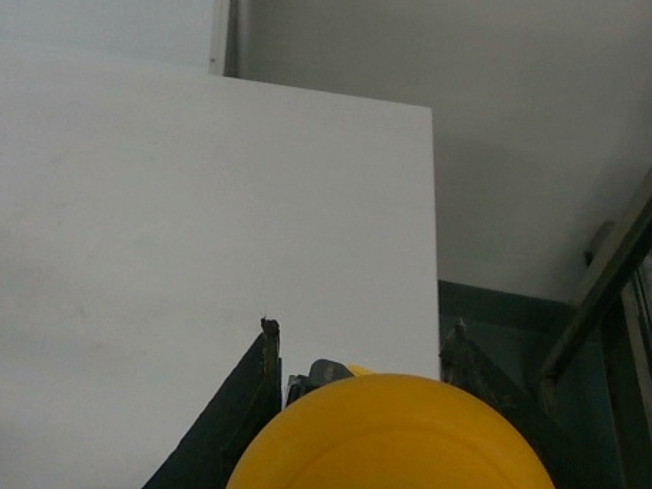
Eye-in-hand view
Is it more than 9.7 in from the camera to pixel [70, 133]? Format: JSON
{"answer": true}

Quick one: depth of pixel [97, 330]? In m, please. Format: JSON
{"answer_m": 0.394}

